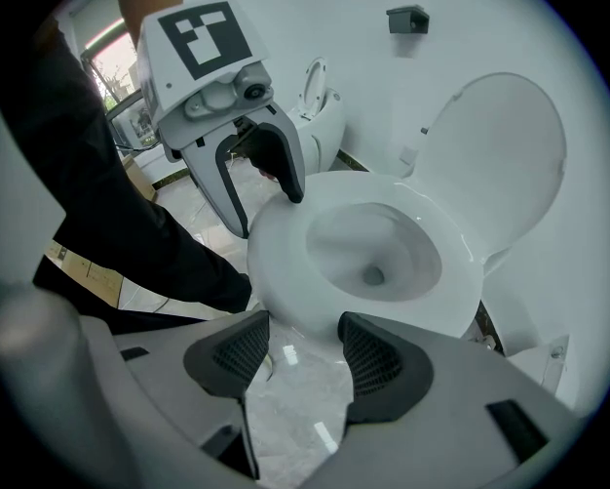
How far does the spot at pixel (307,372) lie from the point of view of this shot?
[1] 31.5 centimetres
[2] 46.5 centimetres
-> [2]
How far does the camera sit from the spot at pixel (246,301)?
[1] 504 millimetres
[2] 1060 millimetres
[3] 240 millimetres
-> [1]
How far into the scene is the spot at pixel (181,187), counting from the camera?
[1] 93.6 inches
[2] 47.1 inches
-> [2]
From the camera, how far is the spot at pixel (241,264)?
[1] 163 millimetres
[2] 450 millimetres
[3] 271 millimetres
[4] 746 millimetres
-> [4]
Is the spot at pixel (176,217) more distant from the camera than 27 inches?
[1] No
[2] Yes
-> [2]
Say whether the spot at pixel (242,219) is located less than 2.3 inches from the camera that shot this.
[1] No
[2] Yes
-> [1]
